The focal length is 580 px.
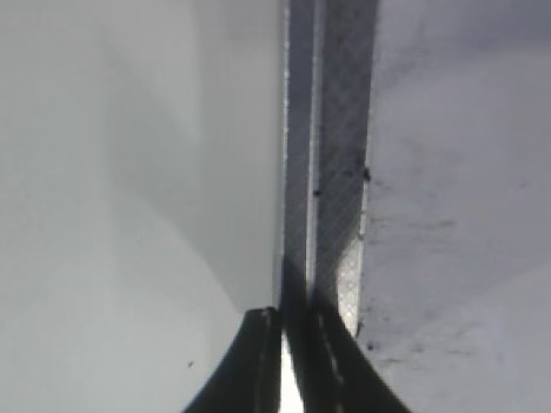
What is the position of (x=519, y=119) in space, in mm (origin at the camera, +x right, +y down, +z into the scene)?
(44, -16, 104)

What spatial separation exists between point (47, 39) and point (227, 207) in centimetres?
4.3

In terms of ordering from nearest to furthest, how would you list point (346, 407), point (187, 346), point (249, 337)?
point (346, 407), point (249, 337), point (187, 346)

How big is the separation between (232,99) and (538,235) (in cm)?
6.4

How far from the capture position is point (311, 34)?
0.098m

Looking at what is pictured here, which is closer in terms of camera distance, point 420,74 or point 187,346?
point 420,74

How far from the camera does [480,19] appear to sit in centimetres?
9.8

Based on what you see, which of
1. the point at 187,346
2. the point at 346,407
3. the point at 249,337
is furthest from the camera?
the point at 187,346

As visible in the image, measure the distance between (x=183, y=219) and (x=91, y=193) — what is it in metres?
0.018

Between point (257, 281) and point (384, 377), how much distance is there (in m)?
0.035

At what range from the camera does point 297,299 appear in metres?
0.114

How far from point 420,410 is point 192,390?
5.0 centimetres

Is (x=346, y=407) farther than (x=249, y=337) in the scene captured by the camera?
No

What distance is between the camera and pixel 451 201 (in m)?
0.109

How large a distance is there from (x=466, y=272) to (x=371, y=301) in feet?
0.065

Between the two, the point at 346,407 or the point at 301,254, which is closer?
the point at 346,407

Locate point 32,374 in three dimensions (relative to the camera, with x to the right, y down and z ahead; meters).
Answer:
(-0.051, 0.036, 0.125)

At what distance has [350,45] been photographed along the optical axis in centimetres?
9.8

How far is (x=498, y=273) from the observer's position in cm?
11.5

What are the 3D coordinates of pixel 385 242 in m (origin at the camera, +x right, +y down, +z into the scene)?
(0.021, 0.007, 0.112)

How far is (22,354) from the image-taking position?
0.123m

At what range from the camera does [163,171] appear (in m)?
0.108

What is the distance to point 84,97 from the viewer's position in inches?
4.08
